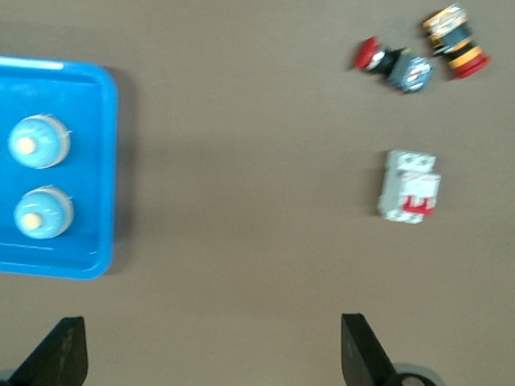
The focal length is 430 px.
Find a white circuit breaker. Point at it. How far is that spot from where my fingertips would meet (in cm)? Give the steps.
Where the fingertips would meet: at (213, 322), depth ≈ 16.4 cm
White circuit breaker: at (410, 190), depth ≈ 46.0 cm
Ahead = object depth - fingertip depth = 46.0 - 16.4 = 29.6 cm
Right of the fingertips ≈ 19.0 cm
Down from the fingertips ≈ -3.2 cm
Straight-line distance = √(ahead² + right² + down²) = √(29.6² + 19.0² + (-3.2)²) = 35.3 cm
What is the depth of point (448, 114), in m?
0.508
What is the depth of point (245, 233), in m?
0.545
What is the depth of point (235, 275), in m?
0.556
